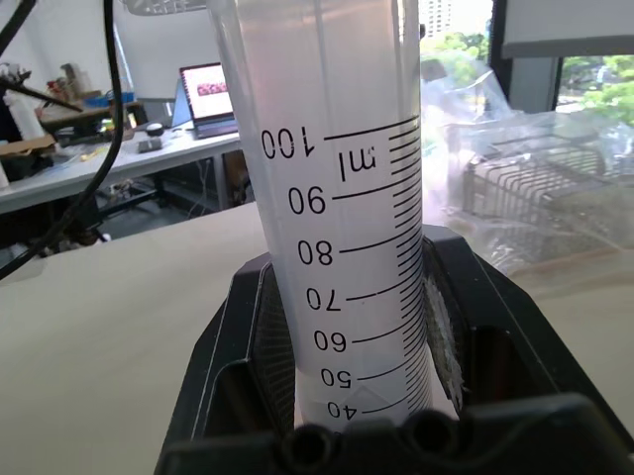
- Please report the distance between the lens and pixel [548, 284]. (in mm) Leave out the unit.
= 330
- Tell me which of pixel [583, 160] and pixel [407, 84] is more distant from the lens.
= pixel [583, 160]
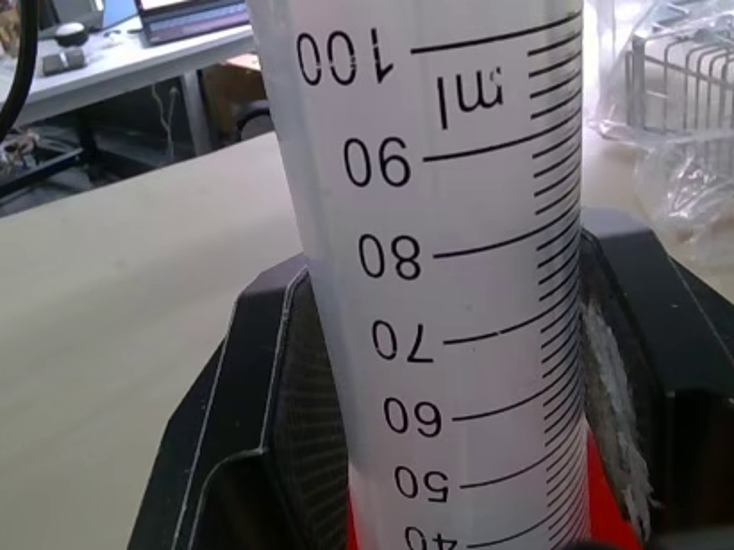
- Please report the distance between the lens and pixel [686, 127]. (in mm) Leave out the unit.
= 363
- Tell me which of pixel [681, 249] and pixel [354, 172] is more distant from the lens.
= pixel [681, 249]
